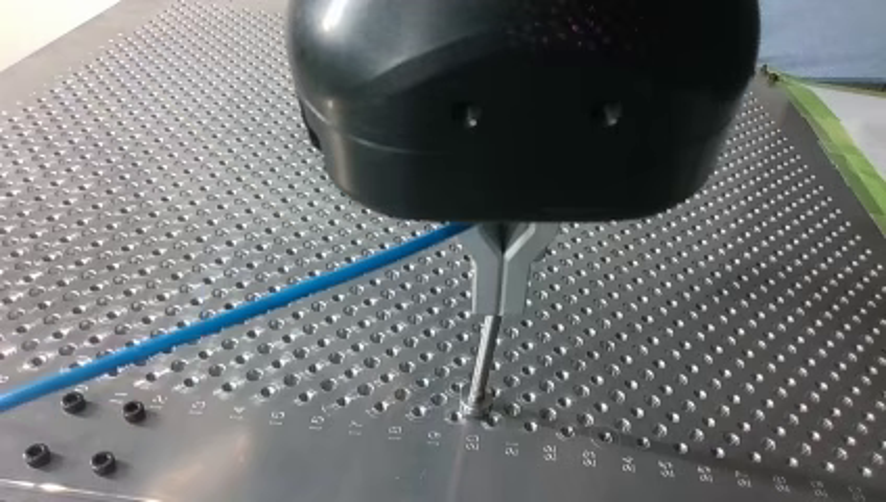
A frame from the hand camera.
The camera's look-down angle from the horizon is 37 deg.
